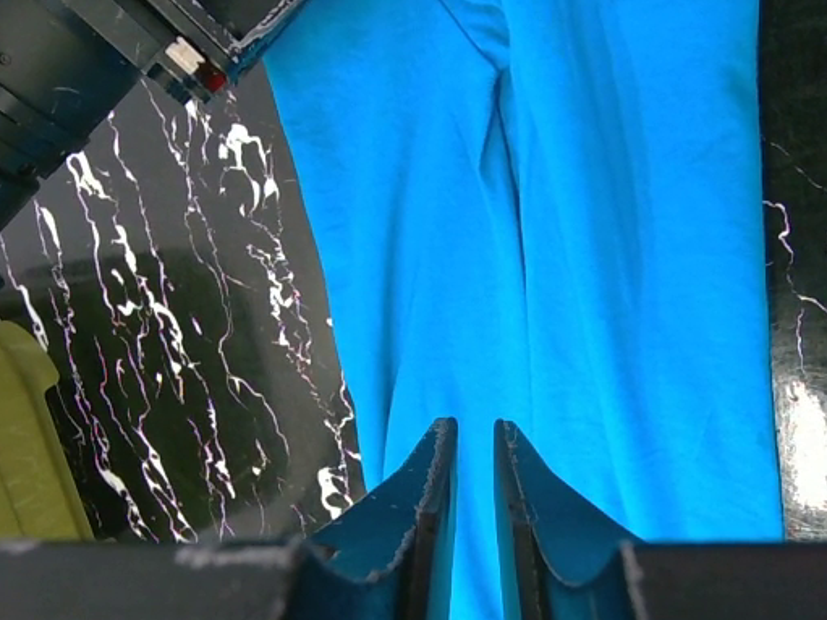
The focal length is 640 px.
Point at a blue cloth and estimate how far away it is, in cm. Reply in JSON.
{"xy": [523, 131], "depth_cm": 24.1}
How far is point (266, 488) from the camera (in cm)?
39.4
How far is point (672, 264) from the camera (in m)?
0.237
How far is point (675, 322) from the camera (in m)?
0.244
